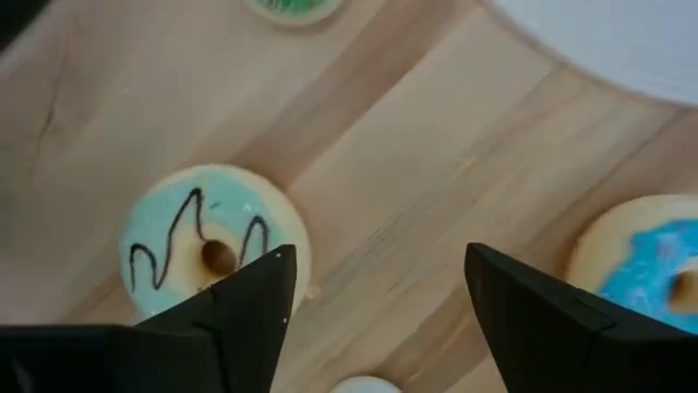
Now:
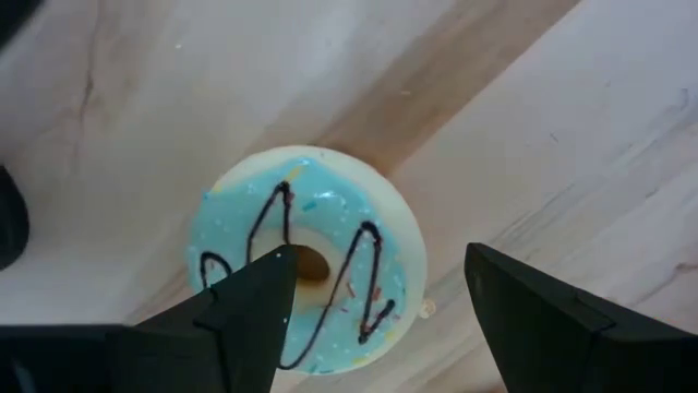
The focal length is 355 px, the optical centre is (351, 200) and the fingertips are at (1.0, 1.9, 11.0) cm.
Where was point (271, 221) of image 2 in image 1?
[186, 217]
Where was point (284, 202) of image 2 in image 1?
[196, 203]
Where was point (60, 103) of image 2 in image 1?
[24, 129]
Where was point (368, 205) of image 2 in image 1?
[259, 205]
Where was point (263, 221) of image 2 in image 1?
[180, 217]
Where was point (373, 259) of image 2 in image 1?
[262, 244]
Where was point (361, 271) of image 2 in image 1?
[254, 254]
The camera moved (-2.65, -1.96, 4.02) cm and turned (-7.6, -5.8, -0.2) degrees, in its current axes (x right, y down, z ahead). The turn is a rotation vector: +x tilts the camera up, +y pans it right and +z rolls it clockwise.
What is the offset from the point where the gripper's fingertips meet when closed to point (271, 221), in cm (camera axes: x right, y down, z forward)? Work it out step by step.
Same point in image 1: (186, 217)
Lens distortion: small
Corrected for the turn = (186, 217) rotated by (7.6, 5.8, 0.2) degrees = (228, 170)
Shift in y = 170 - 221 = -51 px
Pixels from centre = 170 - 200 = -30 px
Depth = (focal length · move down - pixels from centre · move ahead) / shift = (355 · (-1.96) - (-30) · 4.02) / (-51) = (-695.8 - (-120.6)) / (-51) = -575.2 / (-51) = 11.3 cm
Right of the camera = (x - centre x) · depth / focal length = (271 - 351) · 11.3 / 355 = -2.5 cm
Down from the camera = (y - centre y) · depth / focal length = (221 - 200) · 11.3 / 355 = 0.7 cm
Offset = (right, down, depth) - fingertips = (-2.5, 0.7, 11.3) - (1.0, 1.9, 11.0) = (-3.5, -1.2, 0.3) cm
Between the fingers? maybe
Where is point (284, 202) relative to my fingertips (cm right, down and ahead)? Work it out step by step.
Same point in image 1: (196, 203)
Lens distortion: small
Corrected for the turn = (196, 203) rotated by (7.6, 5.8, 0.2) degrees = (236, 156)
Shift in x = 236 - 284 = -48 px
Pixels from centre = 236 - 351 = -115 px
Depth = (focal length · move right - pixels from centre · move ahead) / shift = (355 · (-2.65) - (-115) · 4.02) / (-48) = (-940.75 - (-462.3)) / (-48) = -478.45 / (-48) = 10.0 cm
Right of the camera = (x - centre x) · depth / focal length = (284 - 351) · 10.0 / 355 = -1.9 cm
Down from the camera = (y - centre y) · depth / focal length = (202 - 200) · 10.0 / 355 = 0.1 cm
Offset = (right, down, depth) - fingertips = (-1.9, 0.1, 10.0) - (1.0, 1.9, 11.0) = (-2.9, -1.8, -1.0) cm
Between the fingers? no
